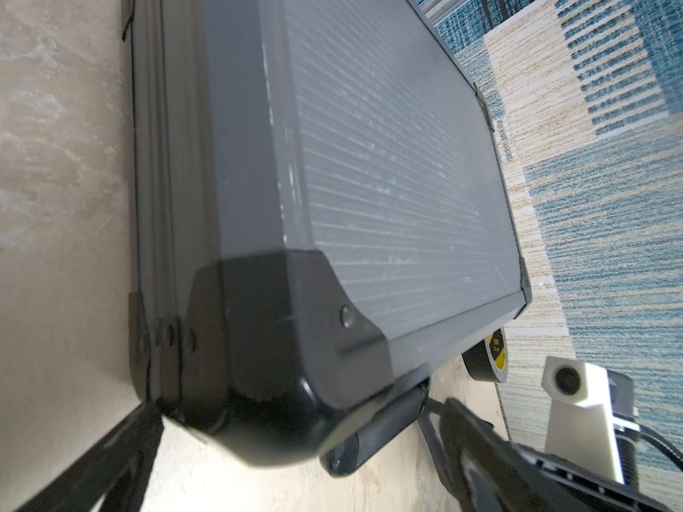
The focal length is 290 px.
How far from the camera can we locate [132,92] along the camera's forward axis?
0.131 metres

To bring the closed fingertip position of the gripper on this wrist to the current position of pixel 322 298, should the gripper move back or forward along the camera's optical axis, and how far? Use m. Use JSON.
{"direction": "back", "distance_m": 0.022}

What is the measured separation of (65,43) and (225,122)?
0.394 ft

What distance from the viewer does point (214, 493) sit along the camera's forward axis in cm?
13.1

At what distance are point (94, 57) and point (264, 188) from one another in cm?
13.6

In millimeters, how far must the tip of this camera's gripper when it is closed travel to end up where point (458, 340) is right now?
84

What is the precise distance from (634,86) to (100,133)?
577 mm

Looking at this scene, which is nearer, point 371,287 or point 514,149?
point 371,287

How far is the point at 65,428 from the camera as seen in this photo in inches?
3.70

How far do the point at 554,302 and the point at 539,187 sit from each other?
164 mm

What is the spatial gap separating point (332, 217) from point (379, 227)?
2.7cm

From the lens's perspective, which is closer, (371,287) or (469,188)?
(371,287)

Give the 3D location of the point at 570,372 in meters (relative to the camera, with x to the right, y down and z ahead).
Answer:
(0.180, 0.088, 0.261)

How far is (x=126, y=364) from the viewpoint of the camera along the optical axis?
11.2cm

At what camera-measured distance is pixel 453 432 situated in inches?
4.05

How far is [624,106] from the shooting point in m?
0.417

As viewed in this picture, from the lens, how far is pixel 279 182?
0.072 m

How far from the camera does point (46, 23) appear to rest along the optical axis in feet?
0.362

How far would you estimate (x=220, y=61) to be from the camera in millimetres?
79

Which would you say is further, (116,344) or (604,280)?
(604,280)

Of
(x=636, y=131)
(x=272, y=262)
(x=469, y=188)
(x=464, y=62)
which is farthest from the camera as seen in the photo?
(x=464, y=62)

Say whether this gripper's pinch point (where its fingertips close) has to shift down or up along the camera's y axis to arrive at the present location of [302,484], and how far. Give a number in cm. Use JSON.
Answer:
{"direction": "down", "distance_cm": 8.0}

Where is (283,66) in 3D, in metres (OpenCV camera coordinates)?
(-0.018, -0.055, 0.085)

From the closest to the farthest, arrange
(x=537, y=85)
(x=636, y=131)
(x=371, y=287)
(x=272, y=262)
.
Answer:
(x=272, y=262) < (x=371, y=287) < (x=636, y=131) < (x=537, y=85)

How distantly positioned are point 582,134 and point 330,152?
49.6 cm

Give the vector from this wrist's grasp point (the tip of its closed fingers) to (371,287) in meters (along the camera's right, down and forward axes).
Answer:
(0.023, -0.039, 0.001)

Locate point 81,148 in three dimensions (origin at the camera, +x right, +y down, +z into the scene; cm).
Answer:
(-11.8, -4.6, 11.3)
